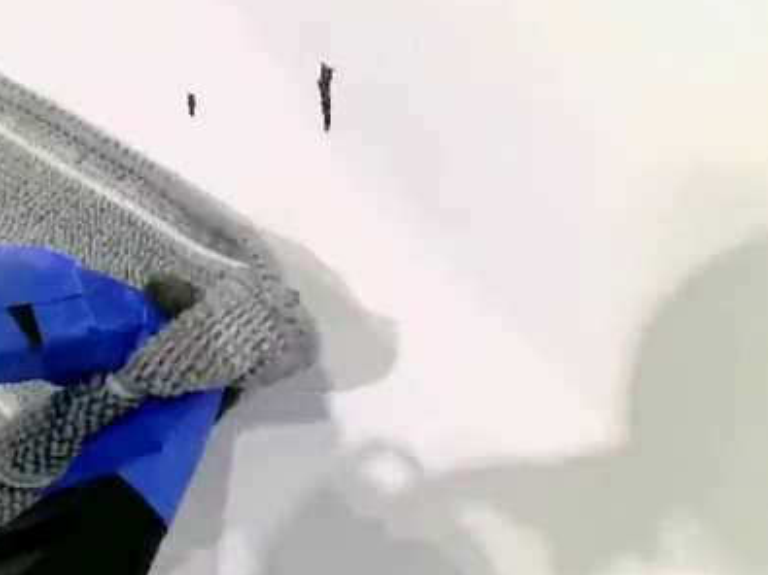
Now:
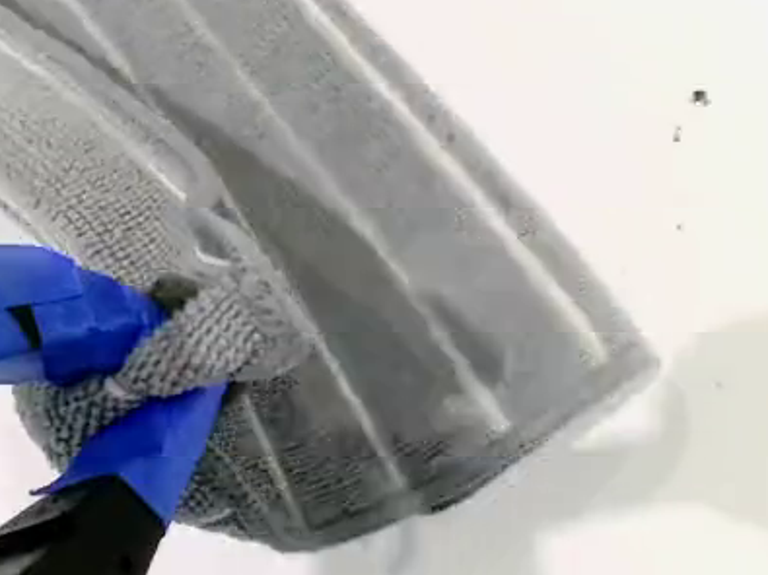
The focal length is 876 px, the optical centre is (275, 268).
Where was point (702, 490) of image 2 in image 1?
out of view
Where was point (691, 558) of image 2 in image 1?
out of view
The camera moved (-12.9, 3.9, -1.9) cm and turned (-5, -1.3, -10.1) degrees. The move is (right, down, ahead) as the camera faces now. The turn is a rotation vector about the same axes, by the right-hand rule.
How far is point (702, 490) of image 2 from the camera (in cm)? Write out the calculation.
Match in image 1: out of view, so can't triangulate
Estimated depth ≈ 20.5 cm
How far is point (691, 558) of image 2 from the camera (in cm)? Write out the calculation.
Match in image 1: out of view, so can't triangulate
Estimated depth ≈ 20.9 cm
